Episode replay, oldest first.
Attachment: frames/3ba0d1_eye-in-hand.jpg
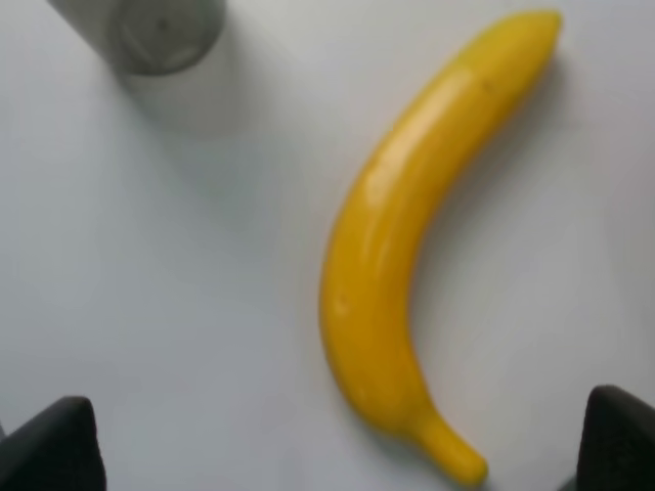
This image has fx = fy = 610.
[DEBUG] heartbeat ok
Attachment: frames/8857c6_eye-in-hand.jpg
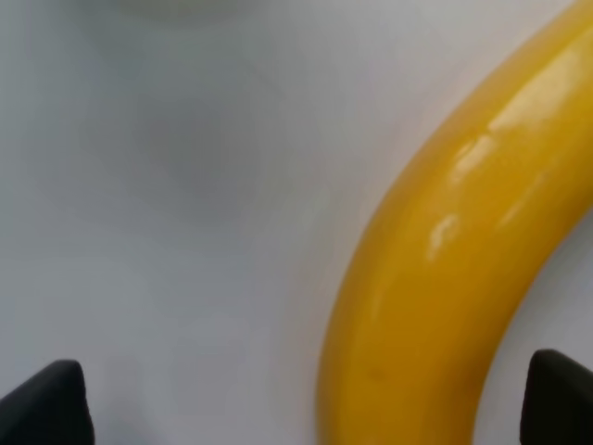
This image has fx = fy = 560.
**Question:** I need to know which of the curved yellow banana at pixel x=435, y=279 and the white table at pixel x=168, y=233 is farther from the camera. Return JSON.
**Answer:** {"estimate": "white table"}

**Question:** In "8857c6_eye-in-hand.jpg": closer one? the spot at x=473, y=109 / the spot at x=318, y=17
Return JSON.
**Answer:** {"estimate": "spot at x=473, y=109"}

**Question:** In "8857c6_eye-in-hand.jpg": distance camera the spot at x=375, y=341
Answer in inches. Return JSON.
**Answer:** {"estimate_in": 4.6}

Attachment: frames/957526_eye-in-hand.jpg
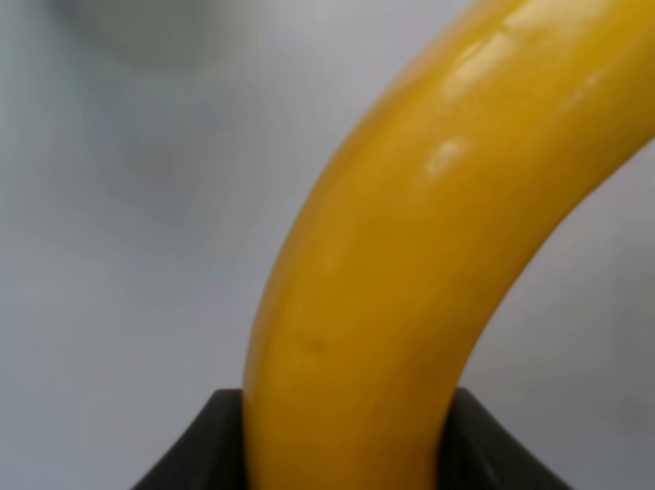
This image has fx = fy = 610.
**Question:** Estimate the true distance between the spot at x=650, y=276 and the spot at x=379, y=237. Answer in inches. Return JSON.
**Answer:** {"estimate_in": 7.0}

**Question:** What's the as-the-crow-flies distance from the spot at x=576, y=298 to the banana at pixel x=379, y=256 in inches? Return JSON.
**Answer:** {"estimate_in": 6.3}

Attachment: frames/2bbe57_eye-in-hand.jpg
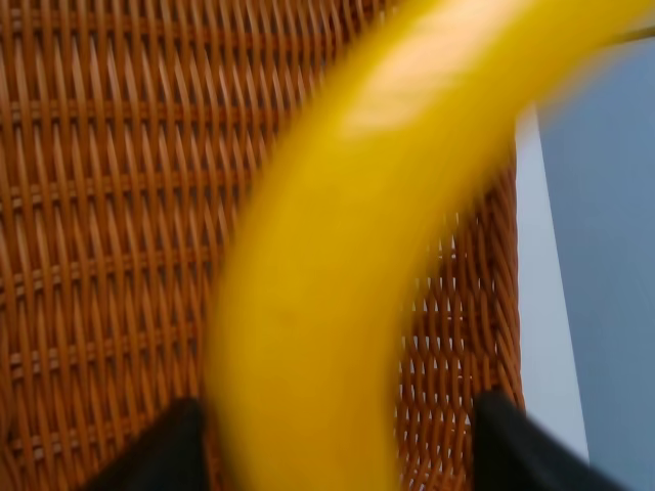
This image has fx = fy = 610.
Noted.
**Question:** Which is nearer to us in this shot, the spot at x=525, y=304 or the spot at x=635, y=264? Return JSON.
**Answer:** {"estimate": "spot at x=525, y=304"}

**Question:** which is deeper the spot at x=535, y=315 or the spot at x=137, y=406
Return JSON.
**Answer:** {"estimate": "spot at x=535, y=315"}

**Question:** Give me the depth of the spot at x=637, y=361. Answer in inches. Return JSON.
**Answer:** {"estimate_in": 17.7}

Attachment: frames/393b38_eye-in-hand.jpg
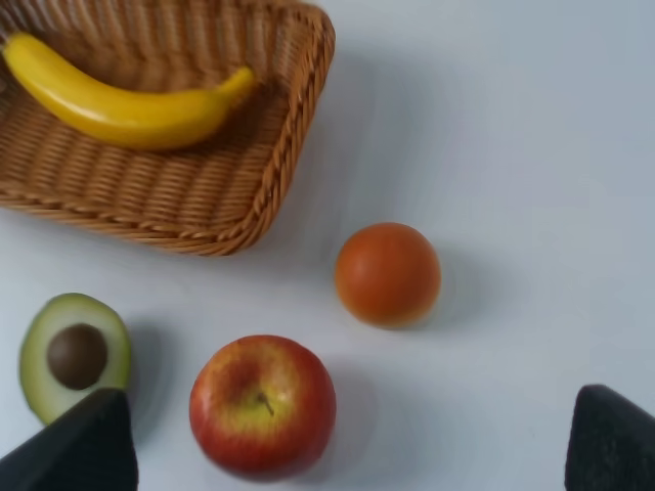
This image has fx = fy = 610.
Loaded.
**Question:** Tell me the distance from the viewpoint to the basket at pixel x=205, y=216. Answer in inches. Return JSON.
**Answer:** {"estimate_in": 16.8}

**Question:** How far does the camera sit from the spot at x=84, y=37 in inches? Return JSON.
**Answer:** {"estimate_in": 19.5}

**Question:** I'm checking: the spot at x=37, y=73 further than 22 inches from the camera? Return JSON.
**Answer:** {"estimate": false}

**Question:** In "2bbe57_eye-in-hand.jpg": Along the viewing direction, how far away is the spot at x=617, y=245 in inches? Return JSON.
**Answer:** {"estimate_in": 17.3}

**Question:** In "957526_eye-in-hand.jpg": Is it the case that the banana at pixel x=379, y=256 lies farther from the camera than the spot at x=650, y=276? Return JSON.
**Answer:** {"estimate": false}

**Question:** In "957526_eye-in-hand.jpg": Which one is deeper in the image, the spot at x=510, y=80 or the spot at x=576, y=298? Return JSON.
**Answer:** {"estimate": "spot at x=576, y=298"}

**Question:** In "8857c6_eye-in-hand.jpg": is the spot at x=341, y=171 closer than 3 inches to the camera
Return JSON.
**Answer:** {"estimate": false}

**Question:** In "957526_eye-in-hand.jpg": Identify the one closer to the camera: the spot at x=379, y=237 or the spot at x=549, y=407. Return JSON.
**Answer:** {"estimate": "spot at x=379, y=237"}

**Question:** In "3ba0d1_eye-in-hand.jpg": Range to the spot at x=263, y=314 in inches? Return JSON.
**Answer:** {"estimate_in": 10.4}

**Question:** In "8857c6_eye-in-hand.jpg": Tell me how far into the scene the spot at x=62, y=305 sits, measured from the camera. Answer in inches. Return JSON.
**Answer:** {"estimate_in": 5.6}

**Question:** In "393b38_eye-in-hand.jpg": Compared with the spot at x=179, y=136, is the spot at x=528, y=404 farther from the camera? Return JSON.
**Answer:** {"estimate": false}

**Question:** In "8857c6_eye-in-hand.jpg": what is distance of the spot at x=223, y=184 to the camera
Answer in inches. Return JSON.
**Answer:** {"estimate_in": 5.6}

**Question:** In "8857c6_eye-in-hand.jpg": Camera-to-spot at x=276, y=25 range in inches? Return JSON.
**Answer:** {"estimate_in": 5.5}

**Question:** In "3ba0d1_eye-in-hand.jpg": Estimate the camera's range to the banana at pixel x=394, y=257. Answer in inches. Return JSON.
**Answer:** {"estimate_in": 9.2}

